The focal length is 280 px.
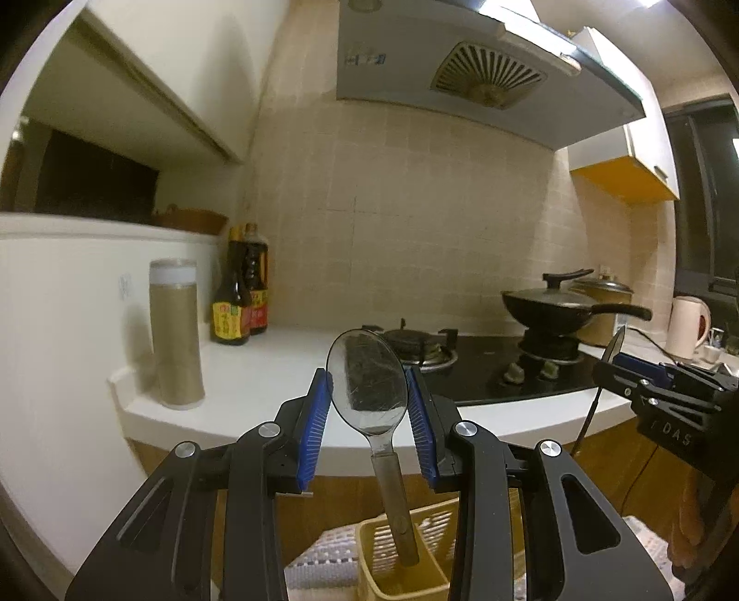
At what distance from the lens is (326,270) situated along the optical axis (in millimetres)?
859

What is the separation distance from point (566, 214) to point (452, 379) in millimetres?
933

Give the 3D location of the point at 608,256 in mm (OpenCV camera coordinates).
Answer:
(1143, -242, 982)

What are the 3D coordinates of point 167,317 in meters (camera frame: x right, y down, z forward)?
(-0.258, 0.013, 0.299)

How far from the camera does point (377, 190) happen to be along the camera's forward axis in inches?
32.86

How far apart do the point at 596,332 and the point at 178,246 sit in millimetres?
1251

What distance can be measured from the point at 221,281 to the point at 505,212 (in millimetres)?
938

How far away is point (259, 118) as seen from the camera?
744 millimetres

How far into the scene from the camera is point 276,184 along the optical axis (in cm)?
79.5

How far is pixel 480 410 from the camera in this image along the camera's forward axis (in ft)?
1.314

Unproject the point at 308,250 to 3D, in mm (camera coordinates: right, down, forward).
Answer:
(-183, -174, 843)

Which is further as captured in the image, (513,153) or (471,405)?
(513,153)

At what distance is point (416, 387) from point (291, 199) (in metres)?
0.831

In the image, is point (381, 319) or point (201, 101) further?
point (381, 319)

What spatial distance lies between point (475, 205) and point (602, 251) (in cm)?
73.0

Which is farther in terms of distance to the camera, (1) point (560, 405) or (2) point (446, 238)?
(2) point (446, 238)

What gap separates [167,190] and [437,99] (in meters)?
0.955

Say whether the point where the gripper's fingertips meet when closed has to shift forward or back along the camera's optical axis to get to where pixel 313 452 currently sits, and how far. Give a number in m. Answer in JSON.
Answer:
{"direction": "back", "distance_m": 0.049}

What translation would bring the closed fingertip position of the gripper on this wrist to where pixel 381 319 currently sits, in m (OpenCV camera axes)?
(0.040, 0.002, 0.772)

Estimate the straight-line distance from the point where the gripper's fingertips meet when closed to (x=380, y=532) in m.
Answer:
0.139

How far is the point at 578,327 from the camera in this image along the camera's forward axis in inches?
22.96

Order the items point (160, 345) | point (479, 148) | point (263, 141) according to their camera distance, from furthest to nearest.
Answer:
point (479, 148) > point (263, 141) > point (160, 345)

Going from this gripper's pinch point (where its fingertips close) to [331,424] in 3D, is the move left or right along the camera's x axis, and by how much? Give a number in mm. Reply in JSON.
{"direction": "left", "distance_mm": 48}

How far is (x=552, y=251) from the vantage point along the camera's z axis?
3.072ft

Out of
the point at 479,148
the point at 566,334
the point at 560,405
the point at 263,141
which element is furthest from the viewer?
the point at 479,148

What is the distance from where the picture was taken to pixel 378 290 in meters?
0.887

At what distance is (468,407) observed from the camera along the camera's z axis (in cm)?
41.1
